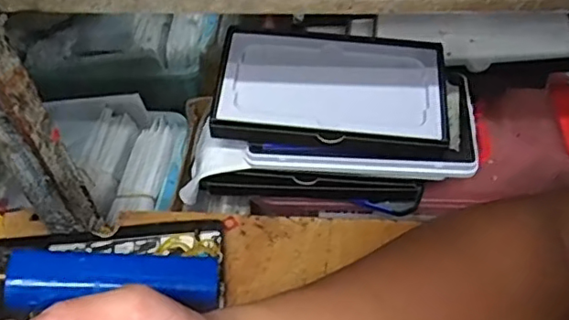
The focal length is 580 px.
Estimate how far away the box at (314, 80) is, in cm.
45.9
